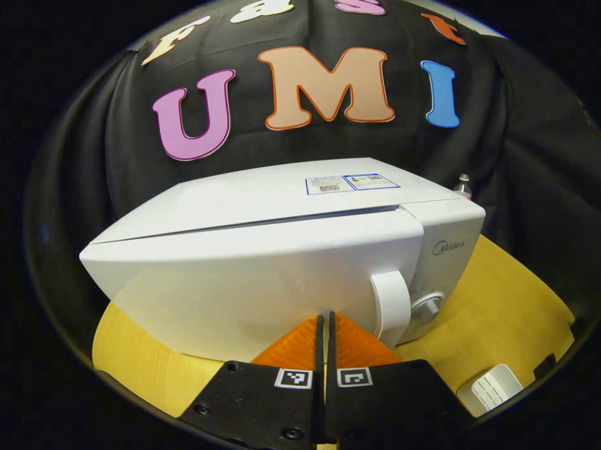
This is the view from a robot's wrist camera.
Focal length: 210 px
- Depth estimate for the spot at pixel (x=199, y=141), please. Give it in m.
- 0.474 m, roughly.
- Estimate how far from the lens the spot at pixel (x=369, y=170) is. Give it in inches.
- Estimated at 9.1 in.
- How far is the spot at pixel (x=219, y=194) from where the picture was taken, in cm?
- Depth: 19.7 cm.
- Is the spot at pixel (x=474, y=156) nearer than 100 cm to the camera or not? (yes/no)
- yes
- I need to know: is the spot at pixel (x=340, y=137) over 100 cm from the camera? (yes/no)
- no
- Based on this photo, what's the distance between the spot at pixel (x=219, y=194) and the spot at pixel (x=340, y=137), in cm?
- 40.3 cm or so.
